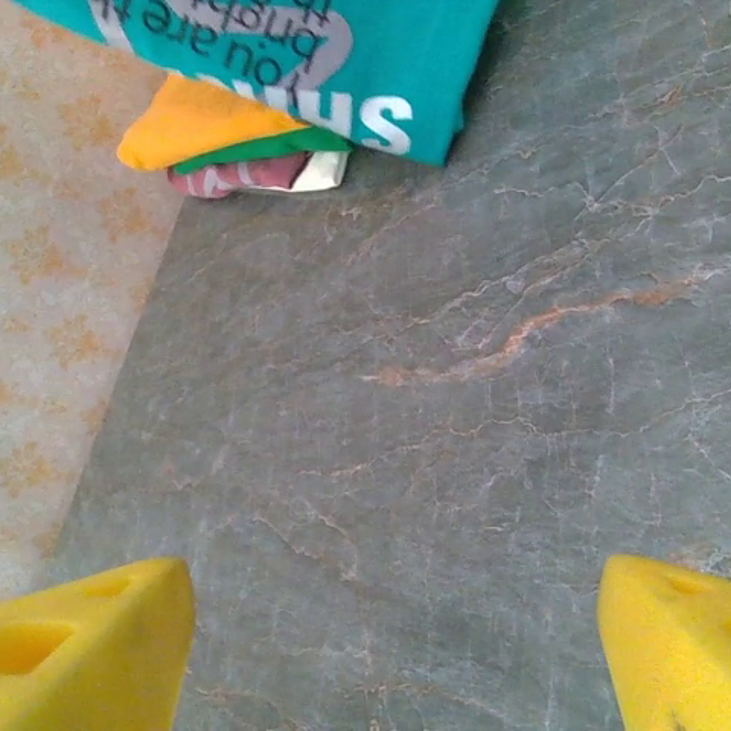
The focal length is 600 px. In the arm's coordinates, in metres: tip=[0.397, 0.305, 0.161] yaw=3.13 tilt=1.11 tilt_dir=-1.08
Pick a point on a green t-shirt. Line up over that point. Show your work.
Green t-shirt: pixel (267, 148)
Going straight down, the gripper lands at: (705, 613)
Error right in the picture: about -0.211 m
Error up in the picture: about 0.307 m
Picture right, in the arm's axes = (cos(yaw), sin(yaw)) = (cos(3.13), sin(3.13)) = (-1.000, 0.012)
Picture up, in the arm's axes = (-sin(yaw), cos(yaw)) = (-0.012, -1.000)
Move = error right * picture right + error up * picture up = -0.211 * (-1.000, 0.012) + 0.307 * (-0.012, -1.000) = (0.207, -0.310) m
Target = tip + move = (0.397, 0.305) + (0.207, -0.310) = (0.604, -0.005) m
Distance to move = sqrt(0.207^2 + (-0.310)^2) = 0.373 m
Lined up before the move (within 0.02 m)? 0.373 >= 0.02, so no
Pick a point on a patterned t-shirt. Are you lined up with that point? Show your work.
Patterned t-shirt: pixel (226, 180)
Going straight down, the gripper lands at: (705, 613)
Error right in the picture: about -0.278 m
Error up in the picture: about 0.324 m
Picture right, in the arm's axes = (cos(yaw), sin(yaw)) = (cos(3.13), sin(3.13)) = (-1.000, 0.012)
Picture up, in the arm's axes = (-sin(yaw), cos(yaw)) = (-0.012, -1.000)
Move = error right * picture right + error up * picture up = -0.278 * (-1.000, 0.012) + 0.324 * (-0.012, -1.000) = (0.274, -0.327) m
Target = tip + move = (0.397, 0.305) + (0.274, -0.327) = (0.671, -0.022) m
Distance to move = sqrt(0.274^2 + (-0.327)^2) = 0.427 m
Lined up (within 0.02 m)? 0.427 >= 0.02, so no
